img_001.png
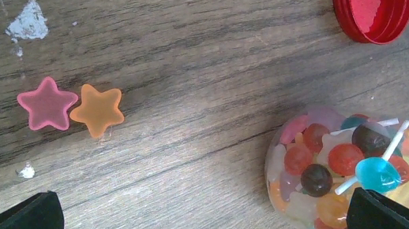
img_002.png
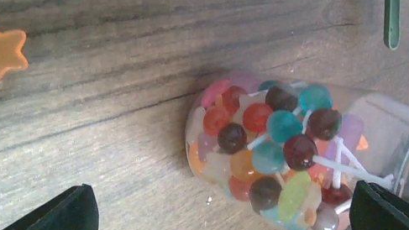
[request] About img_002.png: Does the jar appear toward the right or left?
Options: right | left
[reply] right
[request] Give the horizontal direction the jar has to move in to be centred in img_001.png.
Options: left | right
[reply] left
